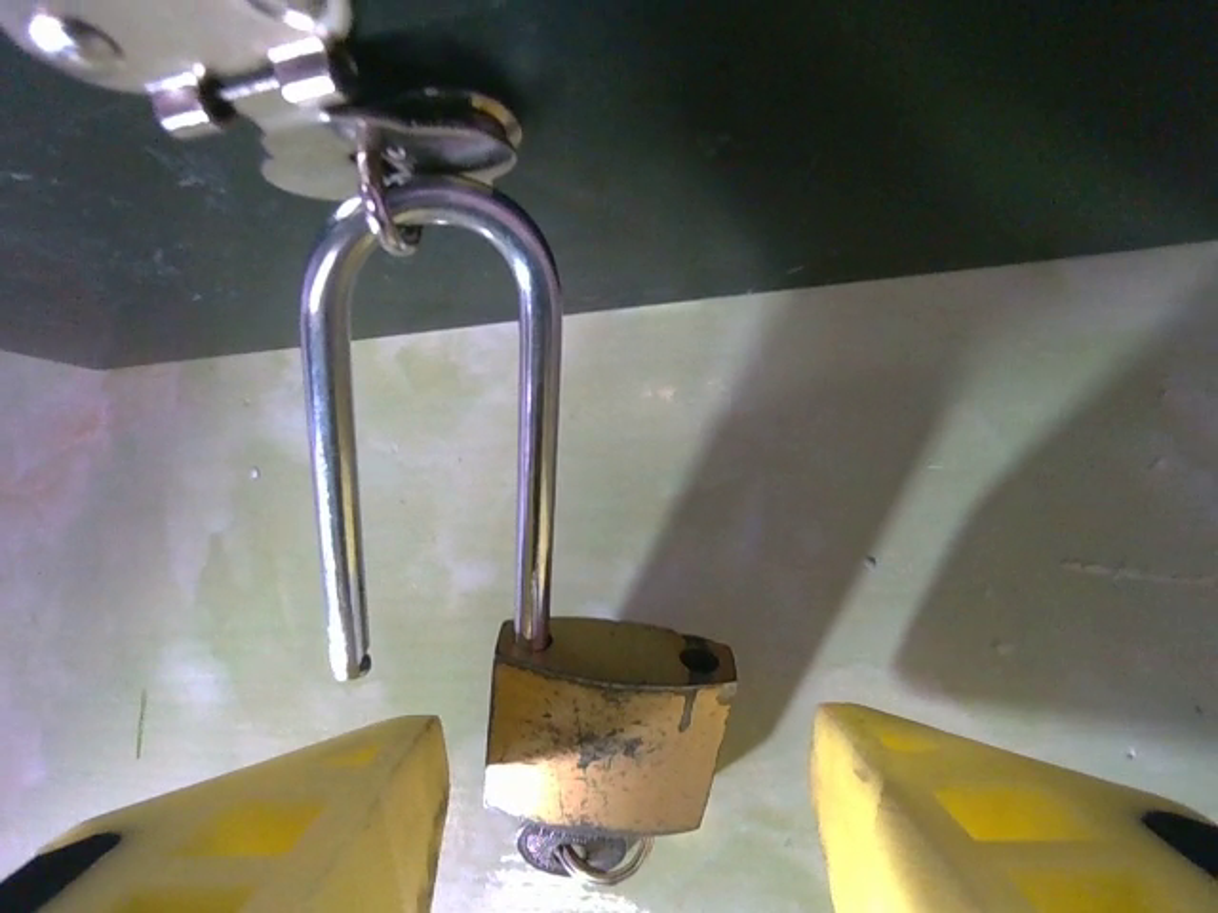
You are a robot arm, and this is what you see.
1. What's the minimum gripper opening that fits around the small brass padlock near (606, 718)?
1: 10 millimeters 2: 17 millimeters 3: 29 millimeters
3: 29 millimeters
2. Of the shackle and the small brass padlock near (606, 718), which lies nearer to the camera?
1: the shackle 2: the small brass padlock
1: the shackle
3. Work out how far the shackle near (425, 200) is from the small brass padlock near (606, 718).
1: 33 millimeters 2: 61 millimeters 3: 212 millimeters 4: 114 millimeters
2: 61 millimeters
